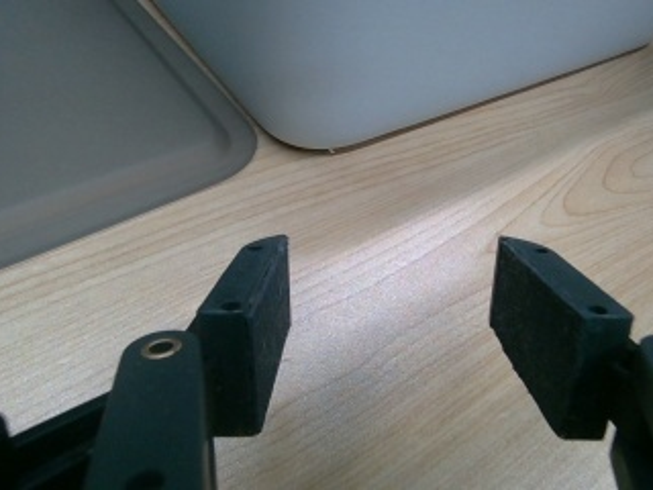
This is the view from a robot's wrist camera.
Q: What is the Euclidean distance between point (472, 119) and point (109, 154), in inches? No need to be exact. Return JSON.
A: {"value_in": 6}
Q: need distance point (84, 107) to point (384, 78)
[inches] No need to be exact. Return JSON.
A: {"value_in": 5}
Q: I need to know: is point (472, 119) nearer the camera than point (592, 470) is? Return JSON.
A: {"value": false}
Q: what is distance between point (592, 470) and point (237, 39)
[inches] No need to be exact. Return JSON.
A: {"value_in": 7}
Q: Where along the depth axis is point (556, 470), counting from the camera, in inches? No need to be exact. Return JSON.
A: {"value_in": 4}
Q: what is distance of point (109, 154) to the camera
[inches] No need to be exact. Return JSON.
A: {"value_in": 7}
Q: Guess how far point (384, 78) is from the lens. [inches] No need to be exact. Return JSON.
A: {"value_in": 6}
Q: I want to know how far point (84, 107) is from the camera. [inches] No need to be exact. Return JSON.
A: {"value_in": 7}
